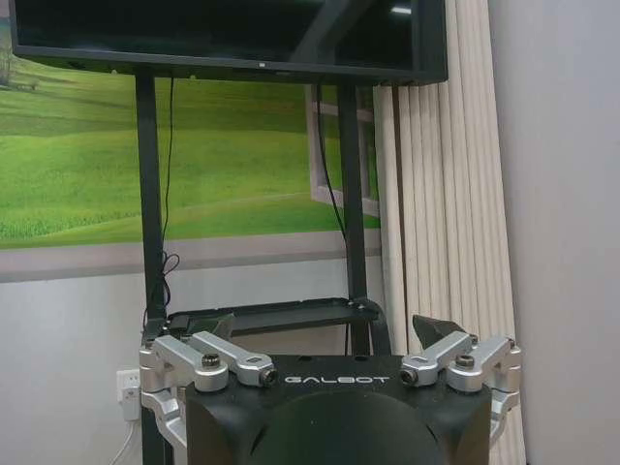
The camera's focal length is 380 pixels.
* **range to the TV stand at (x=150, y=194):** 89.3 cm
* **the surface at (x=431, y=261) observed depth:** 104.1 cm
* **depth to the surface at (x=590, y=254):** 89.2 cm
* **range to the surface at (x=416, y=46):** 94.7 cm
